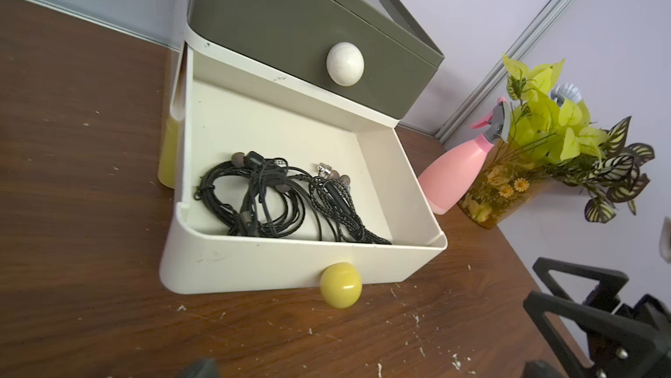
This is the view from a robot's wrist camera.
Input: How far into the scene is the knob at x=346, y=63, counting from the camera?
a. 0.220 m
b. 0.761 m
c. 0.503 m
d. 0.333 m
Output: a
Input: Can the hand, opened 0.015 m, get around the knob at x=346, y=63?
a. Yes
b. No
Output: b
